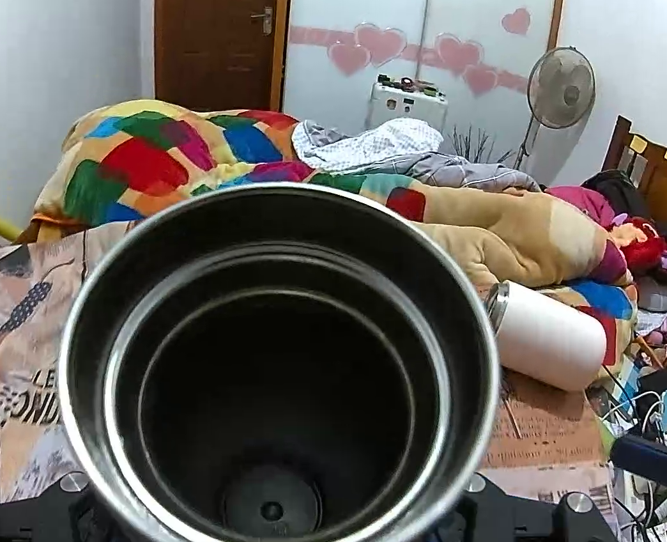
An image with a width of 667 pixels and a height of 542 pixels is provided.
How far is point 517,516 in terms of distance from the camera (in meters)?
0.07

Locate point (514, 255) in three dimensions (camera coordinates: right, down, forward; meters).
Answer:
(0.351, -0.034, 0.702)

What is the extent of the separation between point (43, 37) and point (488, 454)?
6.569ft

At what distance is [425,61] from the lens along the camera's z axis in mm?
1889

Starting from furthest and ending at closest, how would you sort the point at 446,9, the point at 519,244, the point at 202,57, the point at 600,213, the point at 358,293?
the point at 202,57 > the point at 446,9 > the point at 600,213 > the point at 519,244 > the point at 358,293

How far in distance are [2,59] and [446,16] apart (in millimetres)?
2084

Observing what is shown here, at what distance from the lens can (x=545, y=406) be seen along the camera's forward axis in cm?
35.4

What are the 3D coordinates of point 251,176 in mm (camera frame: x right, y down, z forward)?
(-180, -215, 858)

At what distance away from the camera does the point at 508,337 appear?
1.141ft

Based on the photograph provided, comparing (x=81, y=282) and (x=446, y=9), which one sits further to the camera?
(x=446, y=9)

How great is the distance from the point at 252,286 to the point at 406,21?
2.17 m

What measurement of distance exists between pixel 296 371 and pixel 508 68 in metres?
2.36

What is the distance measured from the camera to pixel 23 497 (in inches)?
8.35

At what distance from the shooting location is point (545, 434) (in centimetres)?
32.6

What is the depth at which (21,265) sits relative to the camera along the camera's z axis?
54.1 centimetres

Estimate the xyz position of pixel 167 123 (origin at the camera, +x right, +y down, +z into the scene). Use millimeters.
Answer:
(-368, -349, 800)

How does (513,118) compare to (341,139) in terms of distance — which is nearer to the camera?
(341,139)

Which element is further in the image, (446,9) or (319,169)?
(446,9)

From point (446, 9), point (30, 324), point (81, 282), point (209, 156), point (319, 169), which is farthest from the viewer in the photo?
point (446, 9)

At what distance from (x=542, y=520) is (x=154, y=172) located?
754mm

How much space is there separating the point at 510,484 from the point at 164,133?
33.92 inches

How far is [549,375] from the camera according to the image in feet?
1.15

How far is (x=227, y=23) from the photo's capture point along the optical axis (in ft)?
7.27
